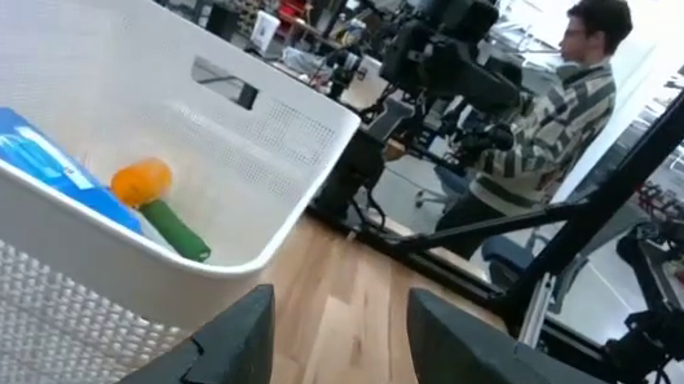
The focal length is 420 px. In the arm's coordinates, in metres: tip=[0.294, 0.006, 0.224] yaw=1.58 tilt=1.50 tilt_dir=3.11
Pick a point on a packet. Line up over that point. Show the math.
Packet: at (22, 149)
Where the gripper would land: below the image
Error right in the image ~ -0.172 m
Error up in the image ~ 0.166 m
Image right, in the arm's axes = (cos(yaw), sin(yaw)) = (cos(1.58), sin(1.58)) = (-0.009, 1.000)
Image up, in the arm's axes = (-sin(yaw), cos(yaw)) = (-1.000, -0.009)
Move = error right * image right + error up * image up = -0.172 * (-0.009, 1.000) + 0.166 * (-1.000, -0.009) = (-0.164, -0.173) m
Goal = tip + move = (0.294, 0.006) + (-0.164, -0.173) = (0.130, -0.167) m
Length of the move = sqrt((-0.164)**2 + (-0.173)**2) = 0.238 m
Lined up before moving (within 0.02 m)? 0.238 >= 0.02, so no
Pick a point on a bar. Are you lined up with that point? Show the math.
Bar: at (175, 233)
Where the gripper would land: below the image
Error right in the image ~ -0.088 m
Error up in the image ~ 0.324 m
Image right, in the arm's axes = (cos(yaw), sin(yaw)) = (cos(1.58), sin(1.58)) = (-0.009, 1.000)
Image up, in the arm's axes = (-sin(yaw), cos(yaw)) = (-1.000, -0.009)
Move = error right * image right + error up * image up = -0.088 * (-0.009, 1.000) + 0.324 * (-1.000, -0.009) = (-0.323, -0.091) m
Goal = tip + move = (0.294, 0.006) + (-0.323, -0.091) = (-0.029, -0.085) m
Length of the move = sqrt((-0.323)**2 + (-0.091)**2) = 0.336 m
Lined up (within 0.02 m)? 0.336 >= 0.02, so no
